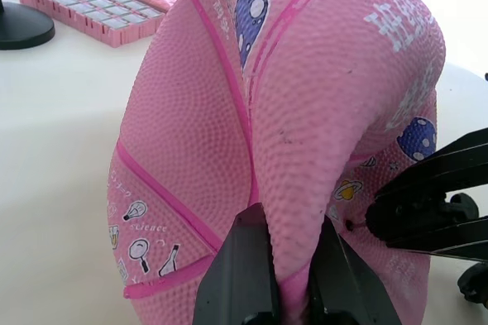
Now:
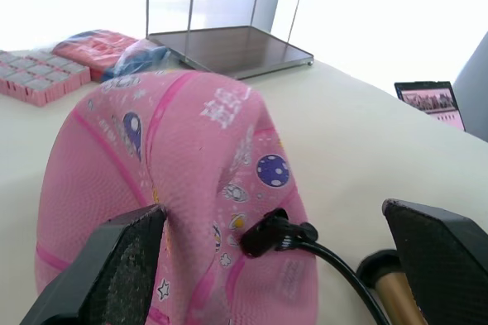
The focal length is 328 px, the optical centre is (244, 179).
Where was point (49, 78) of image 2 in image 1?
[126, 19]
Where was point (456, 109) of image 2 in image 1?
out of view
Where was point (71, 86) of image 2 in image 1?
[146, 31]
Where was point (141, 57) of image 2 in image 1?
hidden
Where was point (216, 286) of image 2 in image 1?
moved
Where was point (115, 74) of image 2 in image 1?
hidden
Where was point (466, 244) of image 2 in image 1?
on the gripper
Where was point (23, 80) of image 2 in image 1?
[101, 18]
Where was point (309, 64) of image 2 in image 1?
hidden
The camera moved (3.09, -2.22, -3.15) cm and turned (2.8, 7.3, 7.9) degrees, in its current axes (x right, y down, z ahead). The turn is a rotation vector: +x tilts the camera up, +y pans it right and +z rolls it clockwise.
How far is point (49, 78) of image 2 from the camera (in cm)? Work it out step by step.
Same point in image 1: (126, 19)
Lens distortion: small
With the camera's turn undone = (126, 19) rotated by (-2.8, -7.3, -7.9) degrees = (58, 51)
Parallax in y = 51 - 78 = -27 px
Pixels from centre = 51 - 179 = -128 px
Depth = (focal length * move down - pixels from centre * move ahead) / parallax = (328 * (-2.22) - (-128) * (-3.15)) / (-27) = (-728.16 - 403.2) / (-27) = -1131.36 / (-27) = 41.9 cm
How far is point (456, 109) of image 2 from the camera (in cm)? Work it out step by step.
Same point in image 1: out of view, so can't triangulate
Depth by eye: about 93.0 cm
